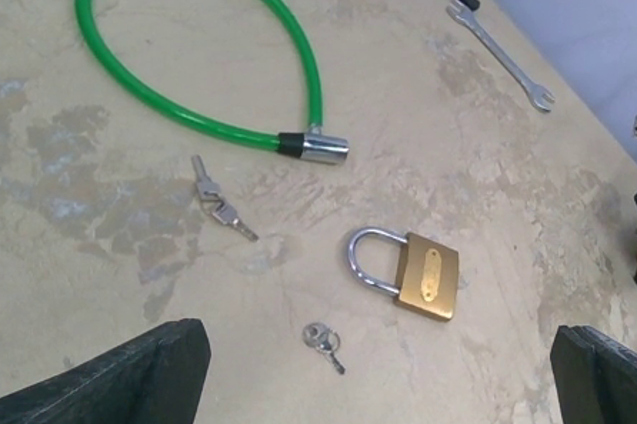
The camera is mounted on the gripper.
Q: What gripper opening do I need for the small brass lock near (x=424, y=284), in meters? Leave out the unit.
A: 0.058
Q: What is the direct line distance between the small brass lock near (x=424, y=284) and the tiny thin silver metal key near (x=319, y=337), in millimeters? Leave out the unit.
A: 101
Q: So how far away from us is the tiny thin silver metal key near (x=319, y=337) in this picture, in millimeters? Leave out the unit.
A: 461
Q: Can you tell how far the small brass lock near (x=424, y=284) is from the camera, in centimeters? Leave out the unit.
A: 51.2
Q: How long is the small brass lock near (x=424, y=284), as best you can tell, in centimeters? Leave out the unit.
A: 9.8
